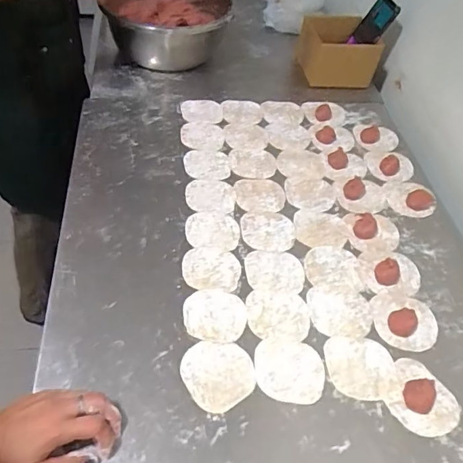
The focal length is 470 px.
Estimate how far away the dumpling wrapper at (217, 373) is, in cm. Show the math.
Opposite edges: (180, 376), (255, 376)
Physical size ≈ 8.7 cm
Size in pixels = 255 − 180 = 75 px
Distance = focal length × physical size / size in pixels = 470 × 8.7 / 75 = 54.5 cm
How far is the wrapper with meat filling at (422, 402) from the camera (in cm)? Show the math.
Opposite edges: (394, 362), (457, 425)
Physical size ≈ 10.1 cm
Size in pixels = √((457 − 394)² + (425 − 362)²) = 89 px
Distance = focal length × physical size / size in pixels = 470 × 10.1 / 89 = 53.3 cm
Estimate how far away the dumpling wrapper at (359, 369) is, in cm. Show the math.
Opposite edges: (325, 368), (394, 368)
Physical size ≈ 8.2 cm
Size in pixels = 394 − 325 = 69 px
Distance = focal length × physical size / size in pixels = 470 × 8.2 / 69 = 55.9 cm
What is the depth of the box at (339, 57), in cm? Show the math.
Opposite edges: (295, 51), (383, 51)
Physical size ≈ 18.8 cm
Size in pixels = 383 − 295 = 88 px
Distance = focal length × physical size / size in pixels = 470 × 18.8 / 88 = 100.4 cm
